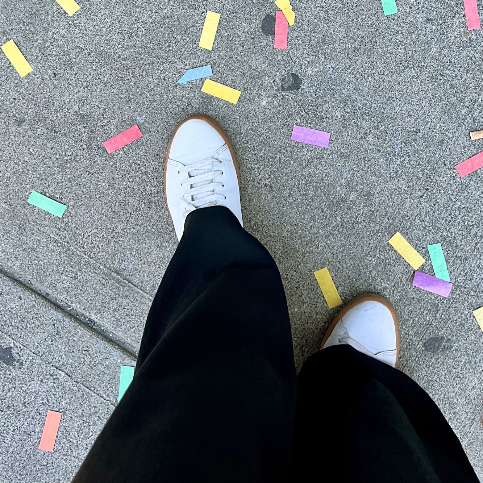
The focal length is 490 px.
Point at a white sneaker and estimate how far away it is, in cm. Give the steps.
Location: (200, 170)
Opposite edges: (179, 238), (201, 115)
Apparent size = sqrt((201 - 179)**2 + (238 - 115)**2) = 125 px
Physical size ~ 17.2 cm
Distance = focal length * physical size / apparent size = 490 * 17.2 / 125 = 67.4 cm
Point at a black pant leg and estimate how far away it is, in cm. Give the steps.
Location: (371, 425)
Opposite edges: (297, 388), (477, 477)
Apparent size = sqrt((477 - 297)**2 + (477 - 388)**2) = 201 px
Physical size ~ 21.4 cm
Distance = focal length * physical size / apparent size = 490 * 21.4 / 201 = 52.2 cm
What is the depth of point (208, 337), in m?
0.494
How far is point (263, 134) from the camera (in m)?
0.688
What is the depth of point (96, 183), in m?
0.683
